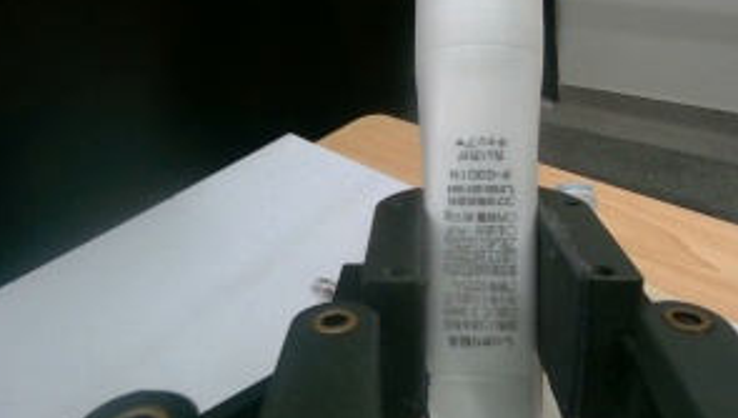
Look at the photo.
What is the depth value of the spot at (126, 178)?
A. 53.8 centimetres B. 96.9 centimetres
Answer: B
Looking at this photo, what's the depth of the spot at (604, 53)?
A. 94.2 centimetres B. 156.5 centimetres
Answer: B
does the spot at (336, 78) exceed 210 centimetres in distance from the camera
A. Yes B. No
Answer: B
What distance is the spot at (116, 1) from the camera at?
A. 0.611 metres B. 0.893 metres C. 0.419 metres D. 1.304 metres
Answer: B
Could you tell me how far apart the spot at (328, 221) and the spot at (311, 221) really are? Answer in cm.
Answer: 1.4 centimetres.
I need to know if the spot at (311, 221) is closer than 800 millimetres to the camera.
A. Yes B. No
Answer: A
